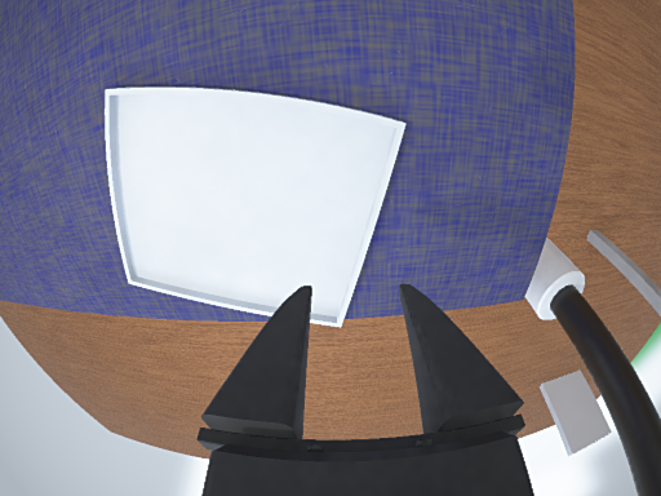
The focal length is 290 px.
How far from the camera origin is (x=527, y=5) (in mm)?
146

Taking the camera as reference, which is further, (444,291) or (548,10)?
(444,291)

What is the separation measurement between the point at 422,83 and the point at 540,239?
22.7cm

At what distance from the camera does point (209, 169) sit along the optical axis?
0.24 m

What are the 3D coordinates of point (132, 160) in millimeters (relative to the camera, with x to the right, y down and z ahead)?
(-196, -86, 227)

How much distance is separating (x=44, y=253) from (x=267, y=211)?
15.77 inches

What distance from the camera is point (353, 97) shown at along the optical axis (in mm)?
208

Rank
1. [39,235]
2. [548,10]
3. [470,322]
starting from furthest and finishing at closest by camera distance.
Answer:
[470,322] > [39,235] > [548,10]

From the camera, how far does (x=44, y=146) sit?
20.8 centimetres

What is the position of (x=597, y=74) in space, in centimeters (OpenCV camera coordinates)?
(127.9, -83.3, 75.5)

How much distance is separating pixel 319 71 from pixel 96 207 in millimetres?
288

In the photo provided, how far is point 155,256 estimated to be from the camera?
28.8cm

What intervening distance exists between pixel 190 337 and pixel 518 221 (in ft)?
6.24

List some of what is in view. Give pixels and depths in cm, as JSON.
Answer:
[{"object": "tray", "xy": [245, 194], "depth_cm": 25.0}]

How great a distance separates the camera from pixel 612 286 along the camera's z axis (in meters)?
1.46

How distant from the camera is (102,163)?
0.750 ft

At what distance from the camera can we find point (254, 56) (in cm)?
18.8

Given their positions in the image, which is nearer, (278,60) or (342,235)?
(278,60)
